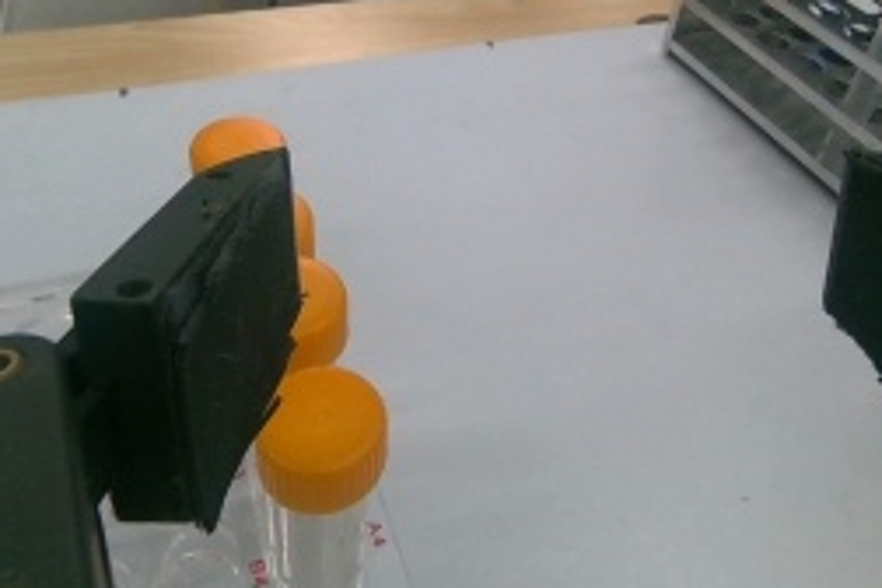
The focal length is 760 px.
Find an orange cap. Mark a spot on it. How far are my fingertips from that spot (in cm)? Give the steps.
Where the fingertips would meet: pixel (554, 199), depth: about 11.2 cm
Orange cap: pixel (323, 439), depth: about 11.8 cm
Forward = object depth - fingertip depth = 11.8 - 11.2 = 0.6 cm
Right of the fingertips: about -3.5 cm
Down from the fingertips: about 3.7 cm
Distance = sqrt(forward^2 + right^2 + down^2) = sqrt(0.6^2 + (-3.5)^2 + 3.7^2) = 5.1 cm
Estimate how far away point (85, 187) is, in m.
0.320
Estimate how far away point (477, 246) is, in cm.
32.2
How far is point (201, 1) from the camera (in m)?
1.792
